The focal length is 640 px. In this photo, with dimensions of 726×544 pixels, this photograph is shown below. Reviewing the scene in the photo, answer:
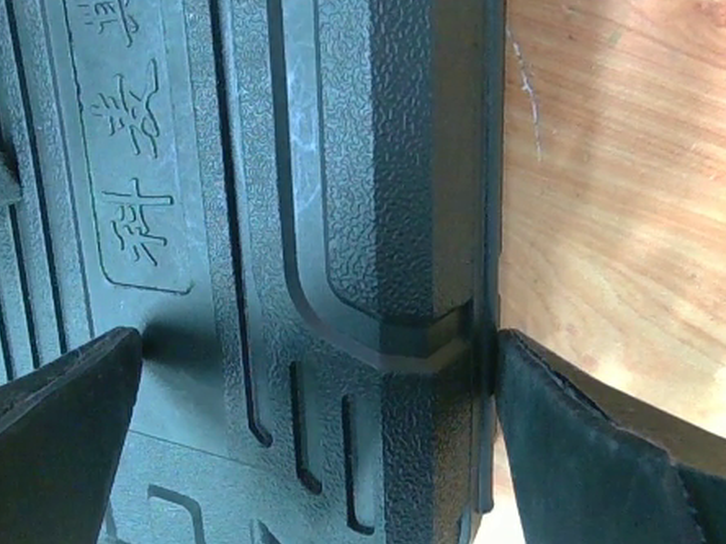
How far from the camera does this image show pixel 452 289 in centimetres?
12.5

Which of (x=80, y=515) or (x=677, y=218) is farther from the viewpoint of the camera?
(x=677, y=218)

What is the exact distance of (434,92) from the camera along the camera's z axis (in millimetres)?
109

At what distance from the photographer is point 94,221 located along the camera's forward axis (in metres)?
0.148

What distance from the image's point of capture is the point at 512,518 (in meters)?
0.196

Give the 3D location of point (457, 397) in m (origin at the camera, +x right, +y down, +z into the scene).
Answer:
(0.019, 0.026, 0.132)

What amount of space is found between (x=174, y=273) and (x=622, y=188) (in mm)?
110

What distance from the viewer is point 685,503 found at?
68 mm

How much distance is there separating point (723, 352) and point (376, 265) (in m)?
0.098

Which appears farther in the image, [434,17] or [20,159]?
[20,159]

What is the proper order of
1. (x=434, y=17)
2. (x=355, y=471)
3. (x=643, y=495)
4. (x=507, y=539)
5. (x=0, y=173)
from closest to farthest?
(x=643, y=495), (x=434, y=17), (x=355, y=471), (x=0, y=173), (x=507, y=539)

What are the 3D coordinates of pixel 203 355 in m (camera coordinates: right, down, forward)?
(-0.036, 0.019, 0.143)

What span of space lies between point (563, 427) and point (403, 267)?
38 mm

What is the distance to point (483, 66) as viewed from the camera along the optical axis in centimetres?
12.4

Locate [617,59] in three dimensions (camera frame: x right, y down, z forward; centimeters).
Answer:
(6.0, -5.1, 15.2)

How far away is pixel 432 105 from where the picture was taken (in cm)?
10.9

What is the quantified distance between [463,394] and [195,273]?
0.207 ft

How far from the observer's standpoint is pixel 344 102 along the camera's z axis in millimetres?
110

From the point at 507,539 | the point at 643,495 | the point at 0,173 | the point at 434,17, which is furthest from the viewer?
the point at 507,539

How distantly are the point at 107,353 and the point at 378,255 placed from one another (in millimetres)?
59

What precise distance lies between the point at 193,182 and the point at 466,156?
0.184 feet

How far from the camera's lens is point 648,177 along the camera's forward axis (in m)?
0.155
